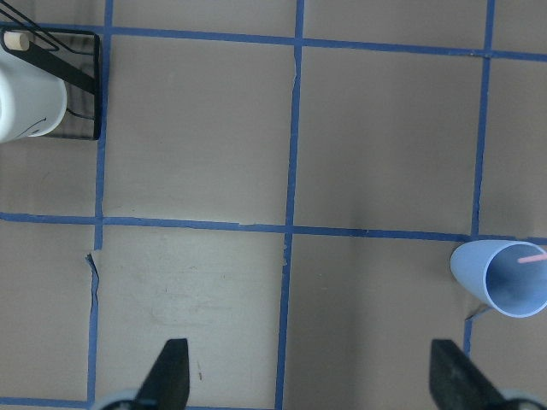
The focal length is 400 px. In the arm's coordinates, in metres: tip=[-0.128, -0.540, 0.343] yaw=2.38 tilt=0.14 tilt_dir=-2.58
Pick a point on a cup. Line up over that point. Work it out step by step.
Cup: at (485, 266)
Where the gripper would land: (278, 257)
Offset right in the image ≈ 0.216 m
Offset up in the image ≈ -0.003 m
Image right, in the arm's axes = (cos(yaw), sin(yaw)) = (cos(2.38), sin(2.38)) = (-0.724, 0.690)
Image up, in the arm's axes = (-sin(yaw), cos(yaw)) = (-0.690, -0.724)
Move = offset right * image right + offset up * image up = 0.216 * (-0.724, 0.690) + (-0.003) * (-0.690, -0.724) = (-0.154, 0.151) m
Target = tip + move = (-0.128, -0.540) + (-0.154, 0.151) = (-0.282, -0.389) m
Length of the move = sqrt((-0.154)^2 + 0.151^2) = 0.216 m
Lined up already (within 0.02 m)? 0.216 >= 0.02, so no
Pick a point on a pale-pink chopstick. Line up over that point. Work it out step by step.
Pale-pink chopstick: at (526, 260)
Where the gripper would land: (278, 257)
Offset right in the image ≈ 0.280 m
Offset up in the image ≈ -0.001 m
Image right, in the arm's axes = (cos(yaw), sin(yaw)) = (cos(2.38), sin(2.38)) = (-0.724, 0.690)
Image up, in the arm's axes = (-sin(yaw), cos(yaw)) = (-0.690, -0.724)
Move = offset right * image right + offset up * image up = 0.280 * (-0.724, 0.690) + (-0.001) * (-0.690, -0.724) = (-0.202, 0.194) m
Target = tip + move = (-0.128, -0.540) + (-0.202, 0.194) = (-0.330, -0.346) m
Length of the move = sqrt((-0.202)^2 + 0.194^2) = 0.280 m
Lined up already (within 0.02 m)? 0.280 >= 0.02, so no
